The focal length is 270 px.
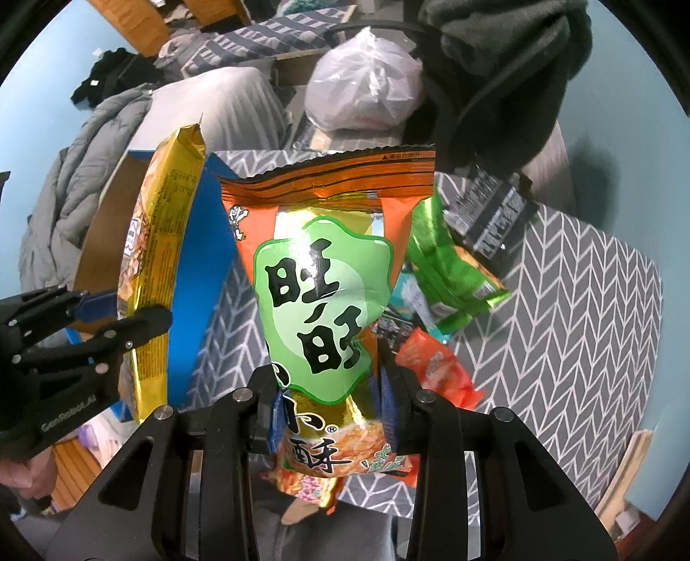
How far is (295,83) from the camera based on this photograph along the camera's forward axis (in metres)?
1.28

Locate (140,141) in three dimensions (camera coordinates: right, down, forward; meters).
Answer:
(-0.915, -0.650, 0.887)

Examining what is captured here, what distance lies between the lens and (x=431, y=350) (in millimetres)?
201

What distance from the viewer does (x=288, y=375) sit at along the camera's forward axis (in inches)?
3.23

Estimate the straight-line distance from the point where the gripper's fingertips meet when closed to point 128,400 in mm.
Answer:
154

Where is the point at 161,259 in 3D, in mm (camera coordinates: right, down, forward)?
(-102, -11, 135)

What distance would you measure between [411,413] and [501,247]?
0.21m

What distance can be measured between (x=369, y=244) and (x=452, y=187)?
24.0 cm

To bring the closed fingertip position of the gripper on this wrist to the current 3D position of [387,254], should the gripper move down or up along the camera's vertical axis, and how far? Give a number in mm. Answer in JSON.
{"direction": "up", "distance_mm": 44}

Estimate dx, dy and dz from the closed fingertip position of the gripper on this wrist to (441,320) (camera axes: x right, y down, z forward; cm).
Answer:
(9.8, 0.2, 9.9)

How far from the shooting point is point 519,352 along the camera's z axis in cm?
21.7

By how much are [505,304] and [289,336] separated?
0.24 m

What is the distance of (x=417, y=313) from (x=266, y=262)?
183 millimetres

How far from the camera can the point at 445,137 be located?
0.51 metres

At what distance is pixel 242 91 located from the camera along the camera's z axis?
847 millimetres

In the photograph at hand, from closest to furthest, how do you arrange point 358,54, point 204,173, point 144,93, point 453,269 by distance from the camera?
point 453,269 → point 204,173 → point 358,54 → point 144,93

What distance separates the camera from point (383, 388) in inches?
3.51

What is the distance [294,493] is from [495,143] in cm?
52.8

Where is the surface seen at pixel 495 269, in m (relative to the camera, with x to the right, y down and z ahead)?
(0.150, -0.008, 0.214)

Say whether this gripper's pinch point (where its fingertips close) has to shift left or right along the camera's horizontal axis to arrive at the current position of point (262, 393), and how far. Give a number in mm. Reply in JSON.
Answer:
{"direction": "left", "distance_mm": 25}

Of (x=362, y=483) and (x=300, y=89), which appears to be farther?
(x=300, y=89)

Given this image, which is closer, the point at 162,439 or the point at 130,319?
the point at 162,439

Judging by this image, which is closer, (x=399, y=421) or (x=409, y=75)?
(x=399, y=421)

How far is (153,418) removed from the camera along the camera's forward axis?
0.06 meters

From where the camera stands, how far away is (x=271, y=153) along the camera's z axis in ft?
1.10

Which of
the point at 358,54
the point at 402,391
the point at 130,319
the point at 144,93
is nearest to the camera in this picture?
the point at 402,391

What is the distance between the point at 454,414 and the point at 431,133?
624mm
